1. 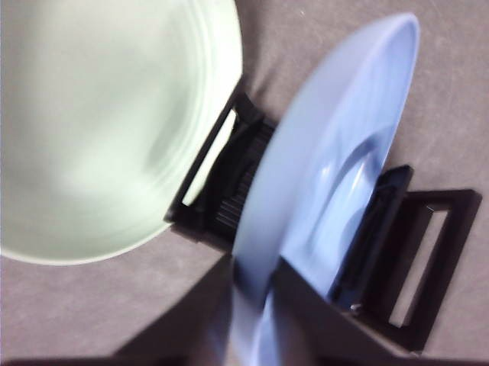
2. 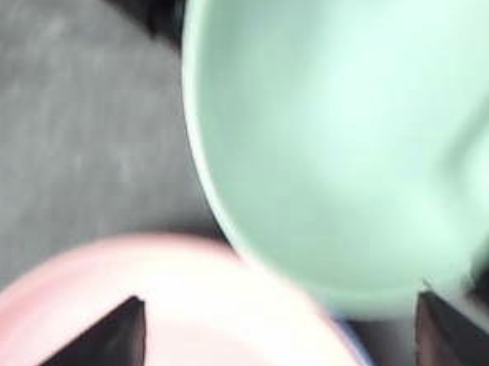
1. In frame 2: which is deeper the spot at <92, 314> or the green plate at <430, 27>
The spot at <92, 314>.
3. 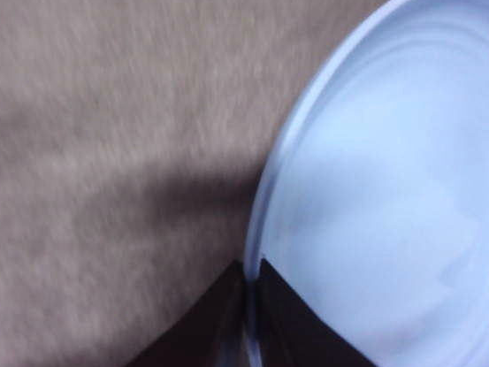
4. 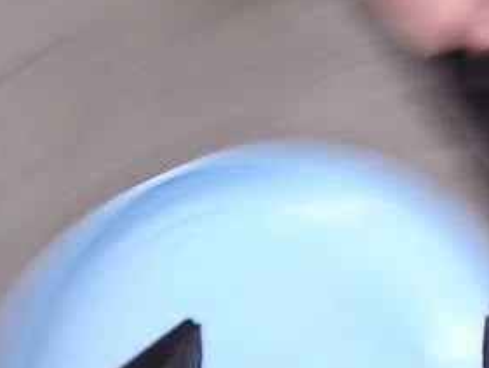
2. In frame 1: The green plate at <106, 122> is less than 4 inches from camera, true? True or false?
False.
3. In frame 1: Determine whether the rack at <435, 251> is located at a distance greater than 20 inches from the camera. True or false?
False.
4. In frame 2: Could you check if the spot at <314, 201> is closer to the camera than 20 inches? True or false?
True.
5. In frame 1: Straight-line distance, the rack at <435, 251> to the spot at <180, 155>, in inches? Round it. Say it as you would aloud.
Eight inches.
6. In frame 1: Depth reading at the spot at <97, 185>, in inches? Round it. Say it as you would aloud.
Eight inches.
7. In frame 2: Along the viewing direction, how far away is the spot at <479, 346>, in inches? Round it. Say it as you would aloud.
Four inches.
